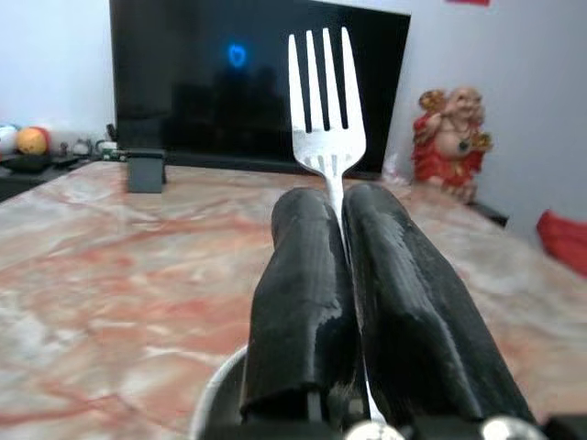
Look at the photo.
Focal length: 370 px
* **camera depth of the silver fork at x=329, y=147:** 117 millimetres
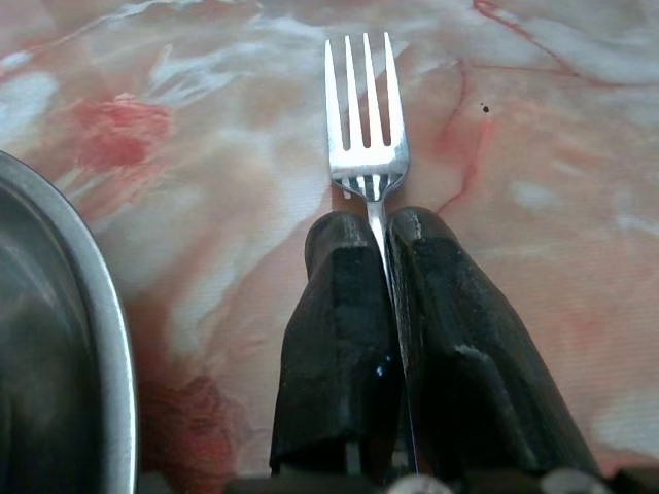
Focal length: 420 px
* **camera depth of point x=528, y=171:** 133 millimetres
